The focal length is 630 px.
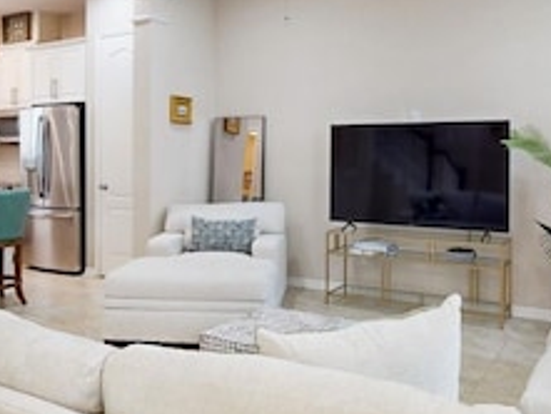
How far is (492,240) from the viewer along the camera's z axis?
5010 millimetres

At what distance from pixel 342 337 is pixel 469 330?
10.8 ft

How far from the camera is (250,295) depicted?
13.1 feet

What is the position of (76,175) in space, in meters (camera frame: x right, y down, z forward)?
(-2.01, -0.33, 6.29)

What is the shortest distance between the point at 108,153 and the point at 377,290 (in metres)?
2.88

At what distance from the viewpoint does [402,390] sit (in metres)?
1.11

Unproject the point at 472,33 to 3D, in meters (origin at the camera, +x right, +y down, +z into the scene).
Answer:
(1.56, -1.39, 4.95)

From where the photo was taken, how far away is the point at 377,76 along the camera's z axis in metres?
5.42

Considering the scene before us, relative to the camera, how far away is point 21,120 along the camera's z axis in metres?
6.70

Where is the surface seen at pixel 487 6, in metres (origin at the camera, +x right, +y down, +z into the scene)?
(1.66, -1.58, 4.86)

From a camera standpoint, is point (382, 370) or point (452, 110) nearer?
point (382, 370)

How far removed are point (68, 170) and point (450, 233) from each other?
146 inches

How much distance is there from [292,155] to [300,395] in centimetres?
486

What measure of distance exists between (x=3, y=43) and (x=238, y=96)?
316 centimetres

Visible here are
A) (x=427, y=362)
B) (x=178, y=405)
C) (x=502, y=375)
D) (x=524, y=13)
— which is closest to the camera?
(x=178, y=405)

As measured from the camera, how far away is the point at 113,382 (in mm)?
1357

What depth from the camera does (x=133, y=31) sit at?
574 cm

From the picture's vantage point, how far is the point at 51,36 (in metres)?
7.09

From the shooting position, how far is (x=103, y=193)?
20.5 ft

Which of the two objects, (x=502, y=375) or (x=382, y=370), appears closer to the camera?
(x=382, y=370)

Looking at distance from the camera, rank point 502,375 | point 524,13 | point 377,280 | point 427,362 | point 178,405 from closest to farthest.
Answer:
1. point 178,405
2. point 427,362
3. point 502,375
4. point 524,13
5. point 377,280

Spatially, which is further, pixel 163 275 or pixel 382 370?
pixel 163 275

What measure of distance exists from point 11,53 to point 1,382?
6406 mm
